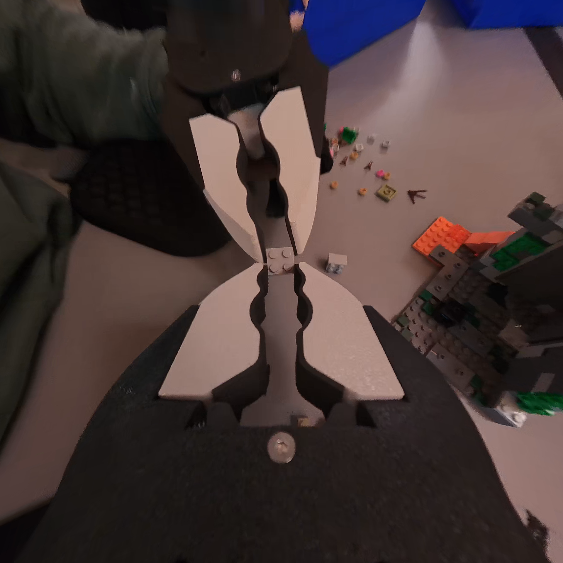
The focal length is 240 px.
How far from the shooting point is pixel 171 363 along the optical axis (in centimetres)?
7.2

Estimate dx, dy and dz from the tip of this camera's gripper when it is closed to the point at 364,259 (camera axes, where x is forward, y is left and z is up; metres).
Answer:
(0.082, -0.079, 0.013)

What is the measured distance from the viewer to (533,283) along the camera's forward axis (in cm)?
18.4

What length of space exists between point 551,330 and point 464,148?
221mm

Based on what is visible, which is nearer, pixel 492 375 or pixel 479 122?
pixel 492 375

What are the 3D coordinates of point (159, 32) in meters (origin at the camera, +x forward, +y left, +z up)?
(0.223, 0.115, 0.235)

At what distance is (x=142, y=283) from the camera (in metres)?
0.22

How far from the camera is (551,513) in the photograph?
0.15 m

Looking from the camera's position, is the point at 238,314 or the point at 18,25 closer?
the point at 238,314

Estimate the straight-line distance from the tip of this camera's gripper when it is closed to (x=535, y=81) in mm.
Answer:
473

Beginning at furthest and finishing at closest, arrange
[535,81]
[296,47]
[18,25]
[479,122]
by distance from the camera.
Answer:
1. [535,81]
2. [479,122]
3. [18,25]
4. [296,47]

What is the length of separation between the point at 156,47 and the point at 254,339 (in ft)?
0.98

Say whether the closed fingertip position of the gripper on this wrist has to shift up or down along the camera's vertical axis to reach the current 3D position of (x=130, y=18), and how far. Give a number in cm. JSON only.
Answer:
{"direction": "up", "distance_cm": 96.1}

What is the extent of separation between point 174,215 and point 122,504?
221 mm

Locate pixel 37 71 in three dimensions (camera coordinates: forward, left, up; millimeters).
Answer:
(234, 241, 208)

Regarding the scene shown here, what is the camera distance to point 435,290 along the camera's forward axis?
205 mm

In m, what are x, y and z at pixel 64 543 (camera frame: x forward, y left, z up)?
(0.038, 0.035, -0.042)

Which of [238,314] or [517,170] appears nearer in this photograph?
[238,314]

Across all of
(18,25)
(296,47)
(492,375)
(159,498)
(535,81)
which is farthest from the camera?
(535,81)

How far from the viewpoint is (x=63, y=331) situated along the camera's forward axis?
0.665ft

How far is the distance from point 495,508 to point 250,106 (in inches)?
7.77

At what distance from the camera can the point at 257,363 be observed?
0.235ft

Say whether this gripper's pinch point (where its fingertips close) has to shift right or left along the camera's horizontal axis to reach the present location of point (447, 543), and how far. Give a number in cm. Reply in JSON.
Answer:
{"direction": "right", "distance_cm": 2.7}

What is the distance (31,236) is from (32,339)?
81mm

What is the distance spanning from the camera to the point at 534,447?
6.52 inches

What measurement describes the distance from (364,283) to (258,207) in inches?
5.22

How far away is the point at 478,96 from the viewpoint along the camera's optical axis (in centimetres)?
31.4
